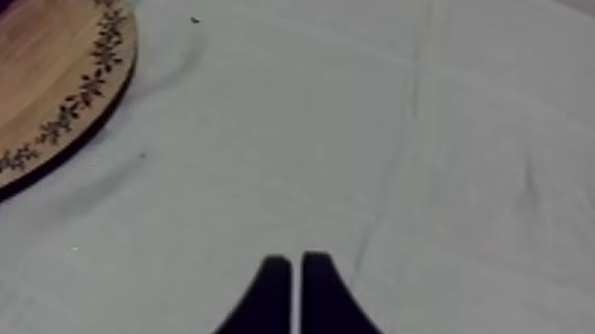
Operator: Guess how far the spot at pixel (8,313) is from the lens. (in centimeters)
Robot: Its depth is about 24.9 cm.
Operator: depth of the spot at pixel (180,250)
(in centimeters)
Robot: 29.6 cm, roughly.
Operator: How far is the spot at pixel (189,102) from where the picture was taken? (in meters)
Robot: 0.366 m or so.
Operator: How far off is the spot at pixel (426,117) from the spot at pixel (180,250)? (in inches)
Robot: About 7.9 in, straight-line.
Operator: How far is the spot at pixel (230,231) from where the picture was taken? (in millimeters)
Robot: Looks like 310 mm.
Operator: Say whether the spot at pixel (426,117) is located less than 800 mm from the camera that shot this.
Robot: Yes
